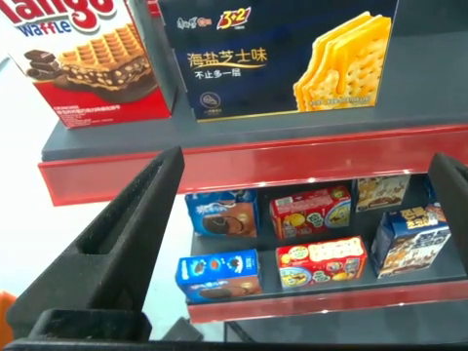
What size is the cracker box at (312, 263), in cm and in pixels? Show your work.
Actual size ≈ 14.3 cm
Edge pixels: (279, 268), (366, 256)
Size in the image = √((366 − 279)² + (268 − 256)²) = 88 px
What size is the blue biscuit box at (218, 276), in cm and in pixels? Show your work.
Actual size ≈ 12.8 cm
Edge pixels: (177, 282), (258, 271)
Size in the image = √((258 − 177)² + (282 − 271)²) = 82 px
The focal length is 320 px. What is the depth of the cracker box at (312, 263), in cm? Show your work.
Depth = focal length × actual size / size in the image = 320 × 14.3 / 88 = 52.0 cm
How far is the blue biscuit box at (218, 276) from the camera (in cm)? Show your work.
Depth = focal length × actual size / size in the image = 320 × 12.8 / 82 = 50.0 cm
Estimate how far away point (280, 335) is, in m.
0.83
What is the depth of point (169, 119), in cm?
27.1
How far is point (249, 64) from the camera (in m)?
0.23
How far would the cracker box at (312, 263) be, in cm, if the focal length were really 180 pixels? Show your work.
Depth = focal length × actual size / size in the image = 180 × 14.3 / 88 = 29.2 cm
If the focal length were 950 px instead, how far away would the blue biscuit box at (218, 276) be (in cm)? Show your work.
Depth = focal length × actual size / size in the image = 950 × 12.8 / 82 = 148.3 cm
